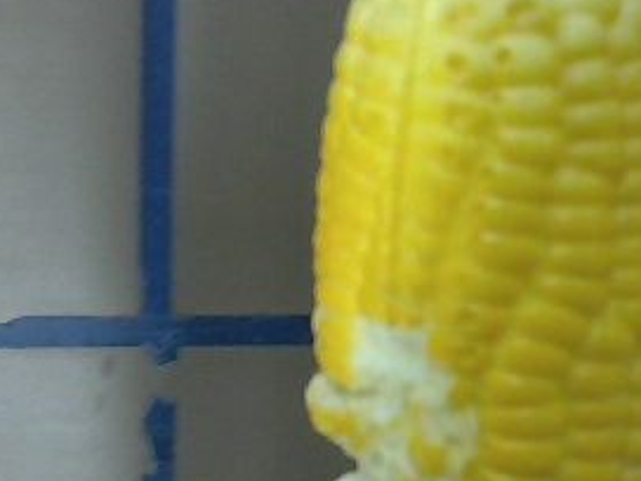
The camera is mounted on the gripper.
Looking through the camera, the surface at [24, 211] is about 33.3 centimeters away.
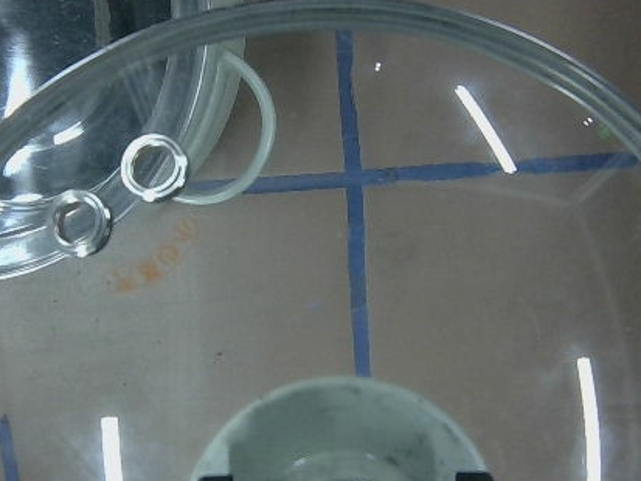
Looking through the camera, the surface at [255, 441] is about 15.3 centimeters away.
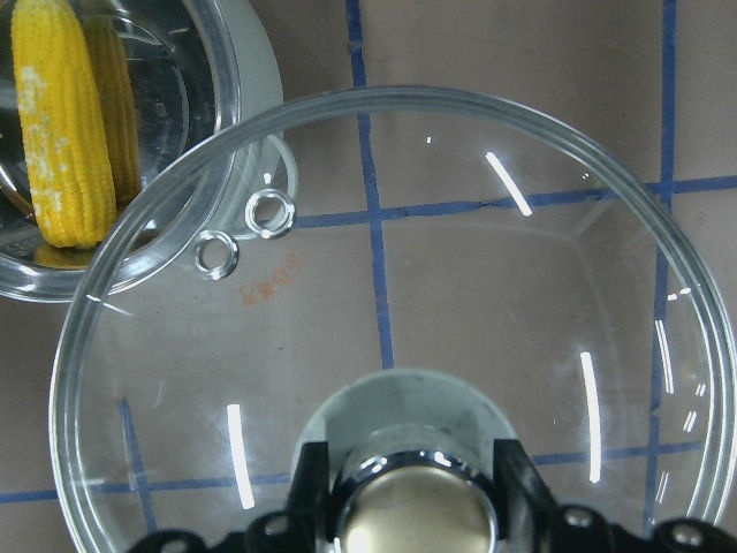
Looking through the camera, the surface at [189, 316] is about 46.8 centimeters away.
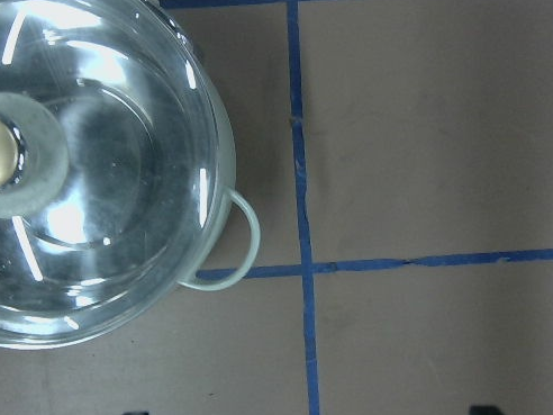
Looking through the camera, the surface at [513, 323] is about 47.5 centimeters away.
